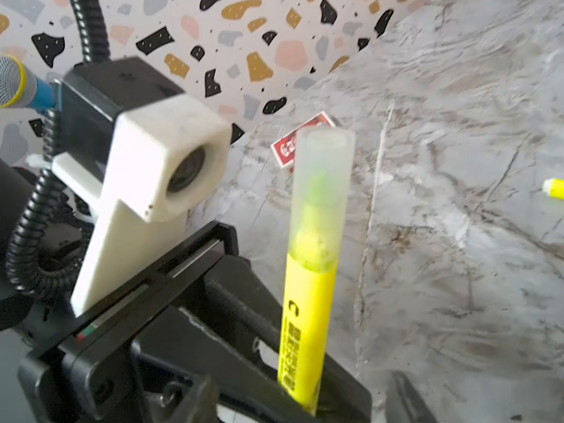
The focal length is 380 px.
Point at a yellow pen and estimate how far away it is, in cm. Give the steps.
Pixel: (305, 310)
Endpoints: (286, 265), (336, 271)
Apparent span = √((336 − 286)² + (271 − 265)²) = 50 px
Actual span ≈ 1.5 cm
Distance = focal length × actual span / apparent span = 380 × 1.5 / 50 = 11.4 cm
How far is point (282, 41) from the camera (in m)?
0.655
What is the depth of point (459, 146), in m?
0.418
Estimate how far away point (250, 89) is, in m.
0.671
